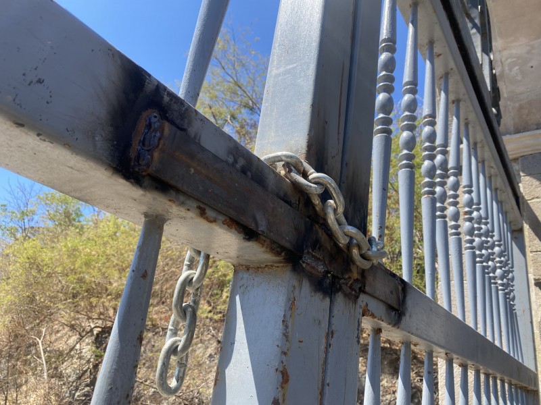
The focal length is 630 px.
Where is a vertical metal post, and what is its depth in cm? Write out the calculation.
Position in the image: (442, 194)
Edge pixels: (444, 75), (448, 310)
Span in the image = √((448 − 444)² + (310 − 75)²) = 235 px
True span ≈ 58.4 cm
Depth = focal length × true span / span in the image = 630 × 58.4 / 235 = 156.6 cm
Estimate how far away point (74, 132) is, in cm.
61.8
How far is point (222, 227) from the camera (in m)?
0.72
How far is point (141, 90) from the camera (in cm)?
66.1
